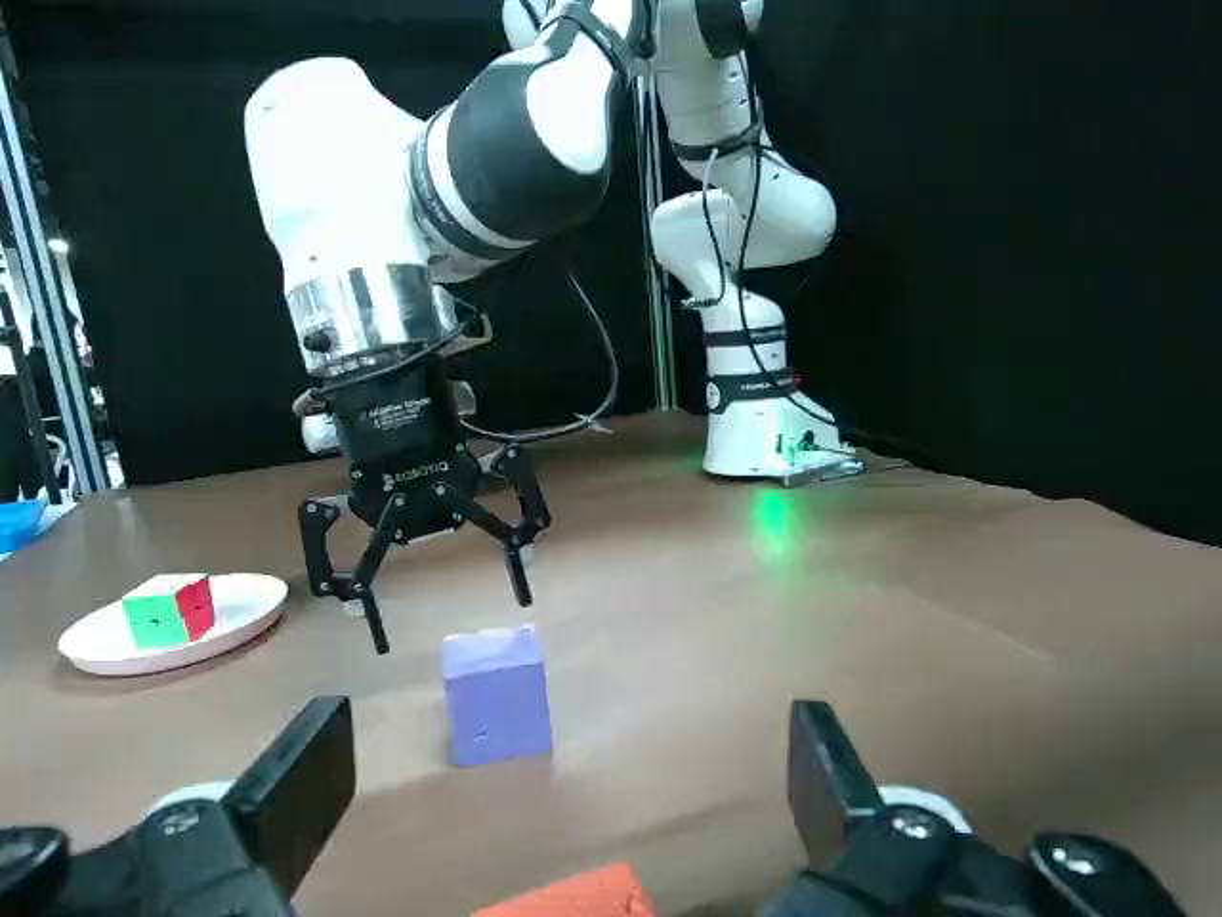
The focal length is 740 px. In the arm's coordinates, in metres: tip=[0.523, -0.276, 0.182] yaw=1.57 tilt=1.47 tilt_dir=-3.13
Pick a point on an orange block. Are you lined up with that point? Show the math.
Orange block: at (579, 889)
Where the gripper would land if lowered vertically: below the picture
Offset right in the picture ≈ -0.019 m
Offset up in the picture ≈ 0.084 m
Picture right, in the arm's axes = (cos(yaw), sin(yaw)) = (cos(1.57), sin(1.57)) = (0.001, 1.000)
Picture up, in the arm's axes = (-sin(yaw), cos(yaw)) = (-1.000, 0.001)
Move = offset right × picture right + offset up × picture up = -0.019 × (0.001, 1.000) + 0.084 × (-1.000, 0.001) = (-0.084, -0.019) m
Goal = tip + move = (0.523, -0.276) + (-0.084, -0.019) = (0.439, -0.295) m
Length of the move = √((-0.084)² + (-0.019)²) = 0.086 m
Lined up (within 0.02 m)? 0.086 ≥ 0.02, so no
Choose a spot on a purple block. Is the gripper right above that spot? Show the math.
Purple block: at (489, 667)
Where the gripper would land if lowered vertically: below the picture
Offset right in the picture ≈ -0.082 m
Offset up in the picture ≈ 0.256 m
Picture right, in the arm's axes = (cos(yaw), sin(yaw)) = (cos(1.57), sin(1.57)) = (0.001, 1.000)
Picture up, in the arm's axes = (-sin(yaw), cos(yaw)) = (-1.000, 0.001)
Move = offset right × picture right + offset up × picture up = -0.082 × (0.001, 1.000) + 0.256 × (-1.000, 0.001) = (-0.256, -0.082) m
Goal = tip + move = (0.523, -0.276) + (-0.256, -0.082) = (0.267, -0.358) m
Length of the move = √((-0.256)² + (-0.082)²) = 0.269 m
Lined up (within 0.02 m)? 0.269 ≥ 0.02, so no
